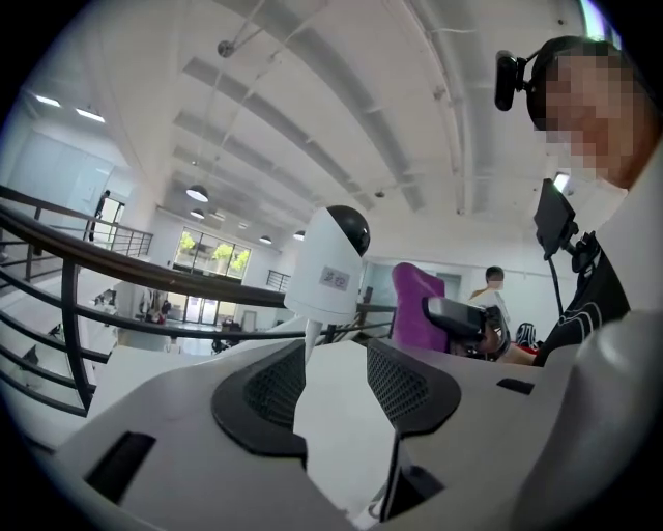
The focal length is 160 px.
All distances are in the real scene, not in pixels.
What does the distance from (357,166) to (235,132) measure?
3071 mm

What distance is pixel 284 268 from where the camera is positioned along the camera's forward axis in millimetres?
7900

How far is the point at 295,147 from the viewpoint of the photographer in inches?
120.93

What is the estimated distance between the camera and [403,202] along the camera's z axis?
4079mm

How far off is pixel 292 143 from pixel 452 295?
20.797 feet

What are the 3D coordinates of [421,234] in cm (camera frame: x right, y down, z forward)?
(238.7, -84.8, 409.8)

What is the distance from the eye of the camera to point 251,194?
4.843 m

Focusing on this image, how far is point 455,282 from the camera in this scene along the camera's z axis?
451.9 centimetres

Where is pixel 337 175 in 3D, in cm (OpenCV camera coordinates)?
(0.8, -234.4, 380.1)

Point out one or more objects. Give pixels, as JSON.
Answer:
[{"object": "thin white cable", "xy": [308, 335]}]

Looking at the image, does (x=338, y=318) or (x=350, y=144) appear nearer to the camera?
(x=338, y=318)

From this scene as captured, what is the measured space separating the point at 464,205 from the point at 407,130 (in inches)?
83.31

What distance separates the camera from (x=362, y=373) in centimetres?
70.4

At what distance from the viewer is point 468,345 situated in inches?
5.82

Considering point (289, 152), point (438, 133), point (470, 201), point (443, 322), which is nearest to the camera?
point (443, 322)

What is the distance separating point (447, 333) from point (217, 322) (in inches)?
382.20

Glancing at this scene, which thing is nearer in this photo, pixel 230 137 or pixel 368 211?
pixel 230 137

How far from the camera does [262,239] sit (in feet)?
21.859
